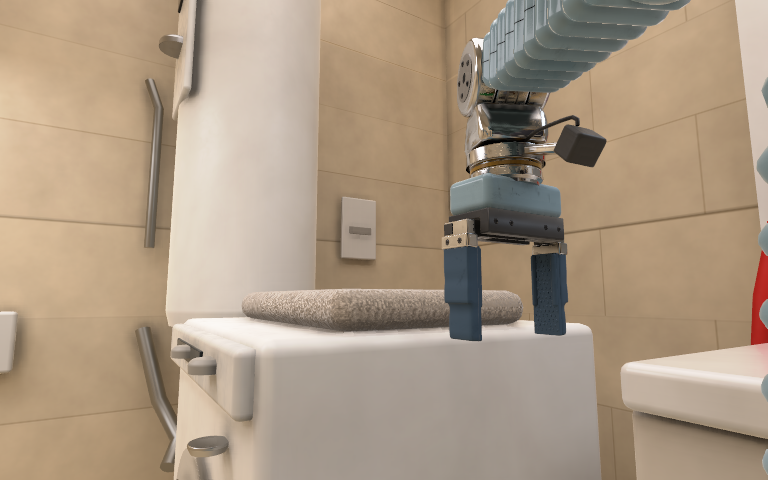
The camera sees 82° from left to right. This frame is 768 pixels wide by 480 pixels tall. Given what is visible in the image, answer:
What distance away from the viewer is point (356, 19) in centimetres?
192.7

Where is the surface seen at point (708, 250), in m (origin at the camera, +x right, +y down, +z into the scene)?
(0.863, 0.028, 1.166)

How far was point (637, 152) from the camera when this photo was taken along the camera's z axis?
1.344m

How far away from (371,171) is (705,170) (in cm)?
116.0

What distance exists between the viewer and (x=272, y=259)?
1162 mm

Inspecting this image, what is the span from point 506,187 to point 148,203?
1304mm

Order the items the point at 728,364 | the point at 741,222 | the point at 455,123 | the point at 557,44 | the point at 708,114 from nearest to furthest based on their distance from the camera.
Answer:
the point at 557,44 → the point at 728,364 → the point at 741,222 → the point at 708,114 → the point at 455,123

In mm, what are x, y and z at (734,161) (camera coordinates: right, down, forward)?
(904, -202, 1130)

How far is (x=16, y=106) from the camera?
126.2cm

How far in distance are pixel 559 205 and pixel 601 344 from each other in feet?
3.923

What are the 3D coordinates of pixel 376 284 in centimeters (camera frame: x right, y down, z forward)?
(-3.1, 18.6, 183.2)

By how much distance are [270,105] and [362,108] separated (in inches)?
29.40

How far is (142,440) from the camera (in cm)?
133.5

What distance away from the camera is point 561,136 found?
1.052 ft

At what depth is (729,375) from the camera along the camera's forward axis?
390mm

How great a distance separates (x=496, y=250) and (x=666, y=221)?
0.658m

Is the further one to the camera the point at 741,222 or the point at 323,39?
the point at 323,39

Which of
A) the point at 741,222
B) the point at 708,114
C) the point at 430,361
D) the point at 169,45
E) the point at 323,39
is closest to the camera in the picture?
the point at 430,361

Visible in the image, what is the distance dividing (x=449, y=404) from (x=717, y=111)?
3.714 ft

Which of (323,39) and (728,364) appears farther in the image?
(323,39)

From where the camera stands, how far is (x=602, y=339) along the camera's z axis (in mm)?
1398

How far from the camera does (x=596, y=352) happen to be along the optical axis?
1.412 meters

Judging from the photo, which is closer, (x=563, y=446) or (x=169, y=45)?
(x=563, y=446)
